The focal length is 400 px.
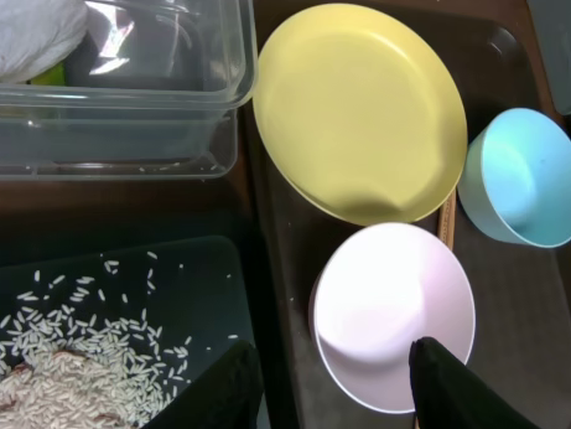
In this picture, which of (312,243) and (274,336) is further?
(312,243)

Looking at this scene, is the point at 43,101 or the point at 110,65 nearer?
the point at 43,101

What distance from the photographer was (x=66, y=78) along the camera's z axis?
26.7 centimetres

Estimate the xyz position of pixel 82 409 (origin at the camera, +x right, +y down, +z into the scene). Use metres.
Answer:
(-0.109, 0.106, 0.230)

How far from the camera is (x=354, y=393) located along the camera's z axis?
23.7 cm

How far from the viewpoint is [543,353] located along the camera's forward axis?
33.2 cm

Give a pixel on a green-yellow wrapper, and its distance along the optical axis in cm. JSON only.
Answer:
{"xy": [46, 75], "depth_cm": 26.0}

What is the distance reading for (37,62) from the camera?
0.240 m

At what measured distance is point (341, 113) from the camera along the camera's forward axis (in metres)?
0.317

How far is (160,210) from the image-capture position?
0.270 m

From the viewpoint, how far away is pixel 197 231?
0.876 feet

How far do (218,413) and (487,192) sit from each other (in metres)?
0.283

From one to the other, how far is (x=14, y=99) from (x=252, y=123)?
149 millimetres

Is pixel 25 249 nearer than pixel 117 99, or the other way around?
pixel 117 99

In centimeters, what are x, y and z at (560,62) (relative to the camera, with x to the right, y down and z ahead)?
(28.9, -16.0, 39.1)

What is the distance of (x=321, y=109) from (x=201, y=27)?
104mm

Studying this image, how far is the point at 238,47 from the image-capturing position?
0.654ft

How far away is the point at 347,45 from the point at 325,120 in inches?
2.78
